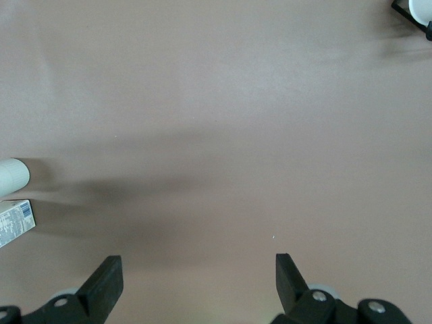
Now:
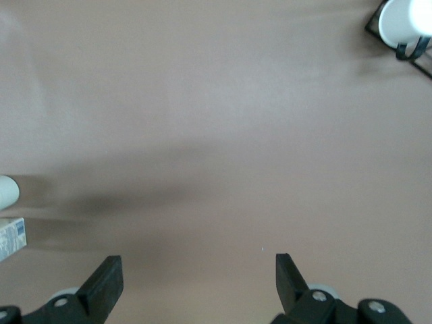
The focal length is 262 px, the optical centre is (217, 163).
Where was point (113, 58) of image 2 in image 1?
[122, 37]
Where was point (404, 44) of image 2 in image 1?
out of view
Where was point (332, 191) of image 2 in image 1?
[348, 180]
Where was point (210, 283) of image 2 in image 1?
[218, 271]
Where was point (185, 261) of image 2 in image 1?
[194, 248]
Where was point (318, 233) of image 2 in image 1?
[332, 223]
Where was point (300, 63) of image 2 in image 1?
[319, 44]
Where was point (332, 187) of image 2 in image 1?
[348, 177]
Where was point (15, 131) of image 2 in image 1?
[23, 113]
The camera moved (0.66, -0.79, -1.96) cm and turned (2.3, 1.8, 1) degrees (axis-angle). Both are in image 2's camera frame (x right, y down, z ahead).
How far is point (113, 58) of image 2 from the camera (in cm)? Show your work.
In image 1: (122, 37)
Lens distortion: small
Without the rotation = (122, 37) rotated by (-2.3, -1.8, -1) degrees = (112, 50)
Shift in y = 50 − 58 = -8 px, too small to triangulate
Depth by eye ≈ 56.6 cm
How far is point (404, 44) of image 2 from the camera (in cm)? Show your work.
In image 1: out of view, so can't triangulate
Depth by eye ≈ 48.5 cm
